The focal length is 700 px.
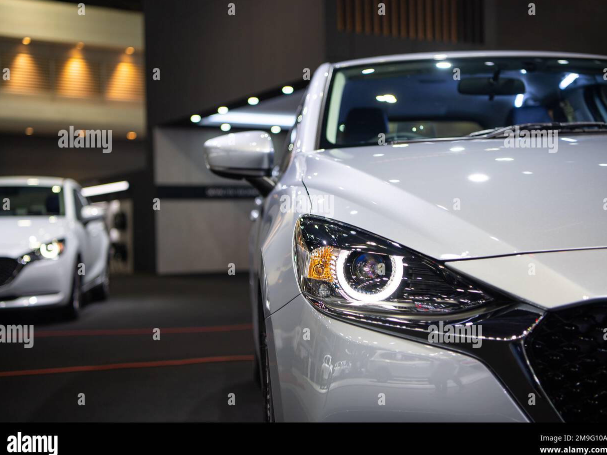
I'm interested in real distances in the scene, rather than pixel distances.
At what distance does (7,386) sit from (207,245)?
42.7 feet

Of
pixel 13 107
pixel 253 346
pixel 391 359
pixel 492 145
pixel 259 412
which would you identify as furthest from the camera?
pixel 13 107

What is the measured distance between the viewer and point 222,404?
12.2 feet

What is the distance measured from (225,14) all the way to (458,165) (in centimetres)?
1201

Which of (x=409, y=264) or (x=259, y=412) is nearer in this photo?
(x=409, y=264)

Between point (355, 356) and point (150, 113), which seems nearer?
point (355, 356)

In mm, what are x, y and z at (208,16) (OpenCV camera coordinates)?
(-1880, -4180, 13802)

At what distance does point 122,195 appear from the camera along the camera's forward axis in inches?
757

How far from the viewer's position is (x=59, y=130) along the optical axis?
24.4m

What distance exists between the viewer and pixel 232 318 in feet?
25.5

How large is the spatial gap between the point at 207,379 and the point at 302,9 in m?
7.50

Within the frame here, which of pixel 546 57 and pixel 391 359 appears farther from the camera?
pixel 546 57

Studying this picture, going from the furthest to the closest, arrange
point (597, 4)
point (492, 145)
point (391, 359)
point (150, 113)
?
1. point (150, 113)
2. point (597, 4)
3. point (492, 145)
4. point (391, 359)

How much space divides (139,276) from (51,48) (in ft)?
36.1

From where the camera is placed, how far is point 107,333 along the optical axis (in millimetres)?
6623

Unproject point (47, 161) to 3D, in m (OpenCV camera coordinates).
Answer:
(-9.12, -2.35, 24.93)

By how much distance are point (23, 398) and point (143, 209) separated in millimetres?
13909

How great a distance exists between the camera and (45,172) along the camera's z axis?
981 inches

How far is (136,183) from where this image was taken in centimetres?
1802

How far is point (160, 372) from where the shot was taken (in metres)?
4.68

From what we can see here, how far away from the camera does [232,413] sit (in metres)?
3.51

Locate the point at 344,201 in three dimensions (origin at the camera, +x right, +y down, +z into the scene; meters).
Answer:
(0.11, -0.07, 1.81)

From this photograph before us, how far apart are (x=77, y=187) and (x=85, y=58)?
16.9 meters
